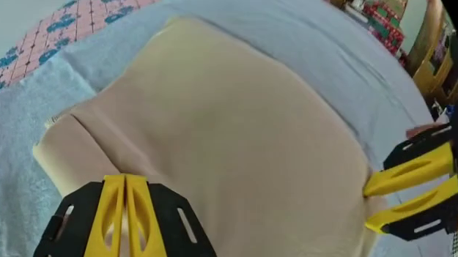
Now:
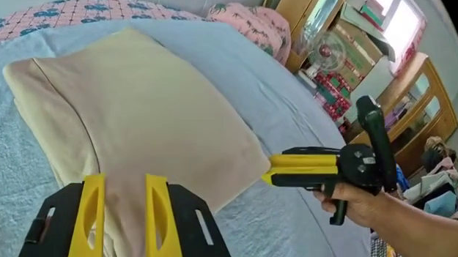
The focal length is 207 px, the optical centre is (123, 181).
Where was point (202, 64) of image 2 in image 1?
[275, 42]
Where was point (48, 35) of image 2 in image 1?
[72, 55]
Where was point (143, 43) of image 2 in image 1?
[206, 41]
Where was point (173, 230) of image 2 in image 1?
moved
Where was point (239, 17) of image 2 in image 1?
out of view
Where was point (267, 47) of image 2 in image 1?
out of view
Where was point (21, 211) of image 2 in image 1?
out of view
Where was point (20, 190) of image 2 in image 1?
out of view
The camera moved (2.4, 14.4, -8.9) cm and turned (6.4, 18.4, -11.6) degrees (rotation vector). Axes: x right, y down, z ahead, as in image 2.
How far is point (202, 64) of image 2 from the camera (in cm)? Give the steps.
Match in image 1: (275, 42)
Lens distortion: too large to triangulate
Estimated depth ≈ 52.4 cm
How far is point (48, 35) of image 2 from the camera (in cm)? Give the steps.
Match in image 1: (72, 55)
Lens distortion: too large to triangulate
Estimated depth ≈ 47.6 cm
